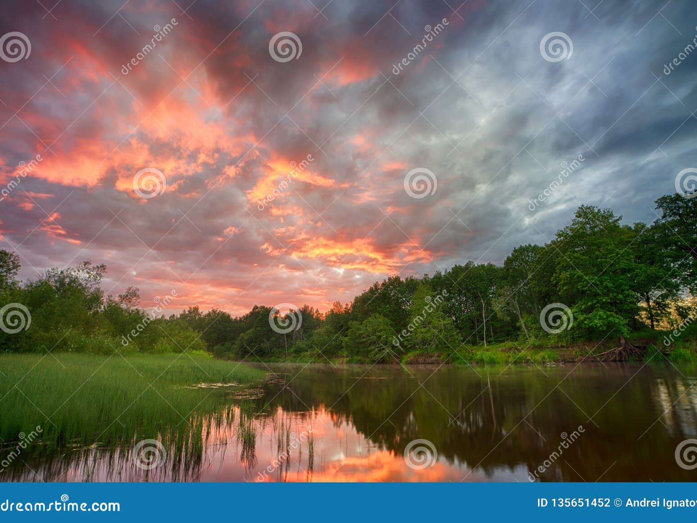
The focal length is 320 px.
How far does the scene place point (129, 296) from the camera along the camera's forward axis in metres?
44.1

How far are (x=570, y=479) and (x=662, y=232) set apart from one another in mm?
37639

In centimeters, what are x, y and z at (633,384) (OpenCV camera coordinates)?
(1468, 632, 1602)

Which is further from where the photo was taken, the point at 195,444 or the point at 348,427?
the point at 348,427

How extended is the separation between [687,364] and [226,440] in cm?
3326

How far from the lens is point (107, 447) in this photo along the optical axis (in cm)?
709

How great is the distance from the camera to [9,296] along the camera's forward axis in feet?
70.8

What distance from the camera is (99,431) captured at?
26.1 ft

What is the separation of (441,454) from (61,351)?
26.9 metres

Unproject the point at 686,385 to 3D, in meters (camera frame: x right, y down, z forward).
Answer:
(16.03, 5.88, 14.69)

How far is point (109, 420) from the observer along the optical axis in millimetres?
8548

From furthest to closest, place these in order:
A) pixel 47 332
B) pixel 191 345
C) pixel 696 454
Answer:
pixel 191 345, pixel 47 332, pixel 696 454

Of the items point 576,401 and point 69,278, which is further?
point 69,278

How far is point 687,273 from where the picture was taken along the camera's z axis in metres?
29.0

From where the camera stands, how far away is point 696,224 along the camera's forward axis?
94.7 ft

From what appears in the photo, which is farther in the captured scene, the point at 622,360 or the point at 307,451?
the point at 622,360

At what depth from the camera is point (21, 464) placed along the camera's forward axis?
6.08m

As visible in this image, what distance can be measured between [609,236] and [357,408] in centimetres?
3871

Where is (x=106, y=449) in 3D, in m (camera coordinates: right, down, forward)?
(-5.23, 4.09, 6.92)

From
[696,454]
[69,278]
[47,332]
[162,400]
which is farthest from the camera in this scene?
[69,278]

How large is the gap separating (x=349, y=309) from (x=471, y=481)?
72.7m

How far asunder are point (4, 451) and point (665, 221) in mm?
45839

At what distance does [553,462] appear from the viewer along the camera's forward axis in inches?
258
